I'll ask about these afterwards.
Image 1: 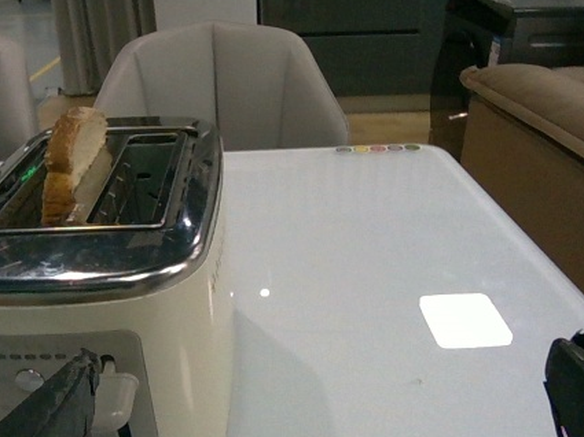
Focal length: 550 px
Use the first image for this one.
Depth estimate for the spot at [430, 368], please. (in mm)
It's roughly 466 millimeters from the lens.
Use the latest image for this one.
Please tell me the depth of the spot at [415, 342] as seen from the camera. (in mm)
497 millimeters.
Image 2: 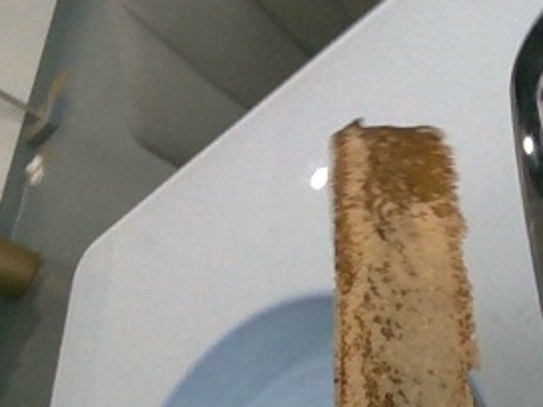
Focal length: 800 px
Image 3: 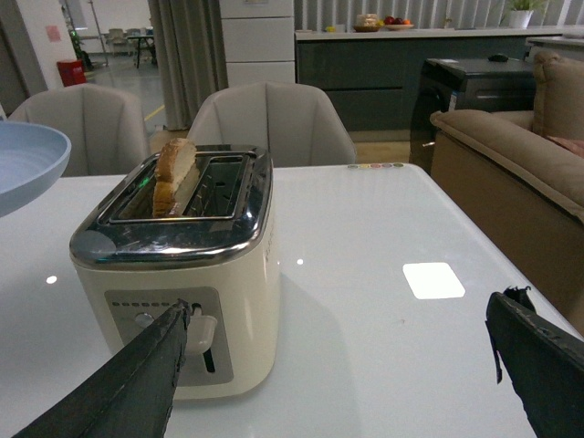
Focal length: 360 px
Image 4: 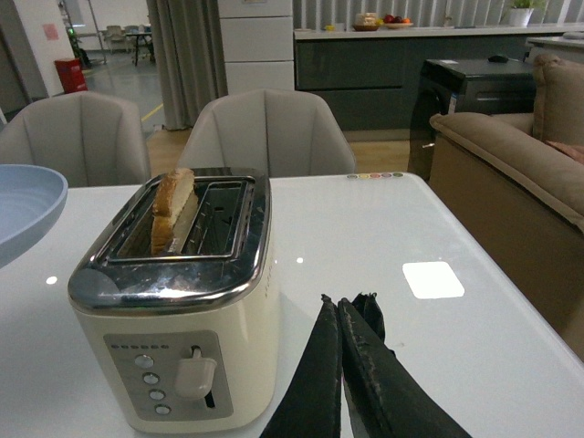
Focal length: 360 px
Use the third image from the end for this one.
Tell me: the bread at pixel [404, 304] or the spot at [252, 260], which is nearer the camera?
That would be the bread at pixel [404, 304].
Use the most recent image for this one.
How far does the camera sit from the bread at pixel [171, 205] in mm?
323 millimeters, roughly.
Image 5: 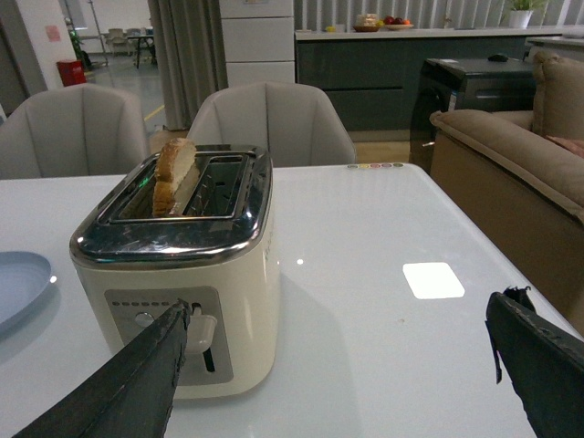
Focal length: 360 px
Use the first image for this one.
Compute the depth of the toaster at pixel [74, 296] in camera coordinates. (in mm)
It's 243 millimeters away.
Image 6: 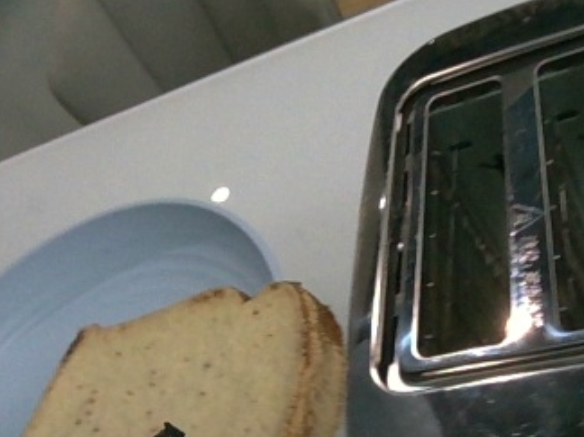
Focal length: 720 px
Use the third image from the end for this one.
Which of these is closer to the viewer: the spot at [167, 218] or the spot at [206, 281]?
Going with the spot at [206, 281].
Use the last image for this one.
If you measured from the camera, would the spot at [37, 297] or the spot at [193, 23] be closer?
Closer: the spot at [37, 297]
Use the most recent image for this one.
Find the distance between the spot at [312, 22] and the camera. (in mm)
Roughly 908 millimeters.
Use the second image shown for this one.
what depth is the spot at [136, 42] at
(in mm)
Looks like 1112 millimeters.
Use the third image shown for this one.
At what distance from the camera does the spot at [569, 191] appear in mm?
About 944 millimeters.
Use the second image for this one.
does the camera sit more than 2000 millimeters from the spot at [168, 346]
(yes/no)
No.
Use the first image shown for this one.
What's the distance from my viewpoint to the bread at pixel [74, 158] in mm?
Roughly 321 millimeters.
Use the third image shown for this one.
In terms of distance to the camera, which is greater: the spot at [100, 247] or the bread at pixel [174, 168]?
It's the bread at pixel [174, 168].
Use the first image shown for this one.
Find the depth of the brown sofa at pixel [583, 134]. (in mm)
1224 millimeters, roughly.
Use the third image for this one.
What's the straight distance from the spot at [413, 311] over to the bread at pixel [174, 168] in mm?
Close to 336 millimeters.
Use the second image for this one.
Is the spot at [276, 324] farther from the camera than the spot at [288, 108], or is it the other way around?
The spot at [288, 108] is further.
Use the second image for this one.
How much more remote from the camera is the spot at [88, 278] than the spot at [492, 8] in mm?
by 402 millimeters
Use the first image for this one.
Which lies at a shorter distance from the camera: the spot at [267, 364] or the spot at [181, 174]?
Closer: the spot at [181, 174]
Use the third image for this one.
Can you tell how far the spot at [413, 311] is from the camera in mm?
464 millimeters, roughly.
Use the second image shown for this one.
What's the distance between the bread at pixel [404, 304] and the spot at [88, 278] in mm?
I'd say 1013 millimeters.
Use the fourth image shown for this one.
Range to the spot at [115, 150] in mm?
1000 millimeters.
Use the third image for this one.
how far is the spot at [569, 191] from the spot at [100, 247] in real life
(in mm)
I'd say 1108 millimeters.
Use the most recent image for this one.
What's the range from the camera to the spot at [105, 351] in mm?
It's roughly 253 millimeters from the lens.
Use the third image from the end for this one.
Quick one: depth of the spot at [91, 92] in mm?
About 1040 millimeters from the camera.
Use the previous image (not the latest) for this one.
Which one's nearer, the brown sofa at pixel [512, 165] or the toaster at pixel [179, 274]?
Looks like the toaster.
